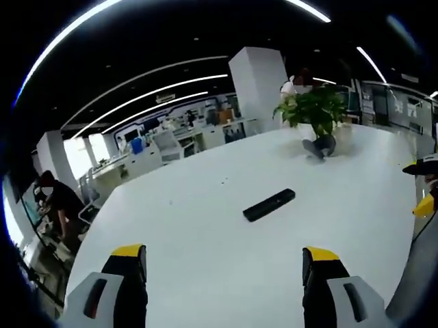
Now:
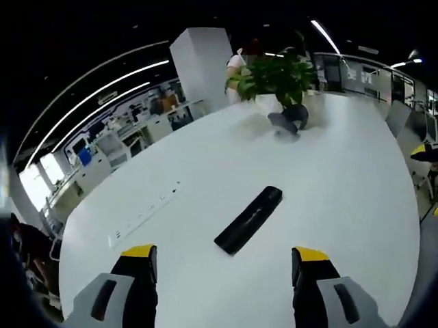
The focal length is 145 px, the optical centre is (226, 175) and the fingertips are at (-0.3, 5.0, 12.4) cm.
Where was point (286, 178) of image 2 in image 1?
[305, 189]
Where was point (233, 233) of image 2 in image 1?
[255, 212]
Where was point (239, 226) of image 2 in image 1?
[262, 207]
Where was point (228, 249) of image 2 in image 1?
[249, 219]
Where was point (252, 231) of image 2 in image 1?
[268, 211]
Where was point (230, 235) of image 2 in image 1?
[252, 212]
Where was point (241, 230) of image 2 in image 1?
[261, 211]
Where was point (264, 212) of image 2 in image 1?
[279, 203]
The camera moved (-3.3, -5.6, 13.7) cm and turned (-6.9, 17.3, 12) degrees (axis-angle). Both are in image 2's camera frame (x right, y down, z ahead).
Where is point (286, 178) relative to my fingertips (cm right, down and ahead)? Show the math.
Match in image 1: (305, 189)
Lens distortion: too large to triangulate
Estimated depth: about 30.2 cm
Right of the camera: about 13.3 cm
Down from the camera: about 0.7 cm
Offset = (right, down, depth) - fingertips = (13.3, 0.7, 30.2) - (-0.3, 5.0, 12.4) = (13.6, -4.3, 17.8) cm
Would the fingertips close on that exact spot? no
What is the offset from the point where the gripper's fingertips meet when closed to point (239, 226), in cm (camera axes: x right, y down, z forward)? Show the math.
Match in image 1: (262, 207)
Lens distortion: small
Without the rotation = (262, 207) rotated by (6.9, -17.3, -12) degrees = (221, 185)
Shift in y = 185 - 226 = -41 px
Pixels from centre = 185 - 175 = 10 px
Depth = (focal length * move down - pixels from centre * move ahead) / shift = (145 * (-5.6) - 10 * 13.7) / (-41) = (-812 - 137) / (-41) = -949 / (-41) = 23.1 cm
Right of the camera: about 2.2 cm
Down from the camera: about 8.6 cm
Offset = (right, down, depth) - fingertips = (2.2, 8.6, 23.1) - (-0.3, 5.0, 12.4) = (2.5, 3.6, 10.7) cm
Would the fingertips close on that exact spot? no
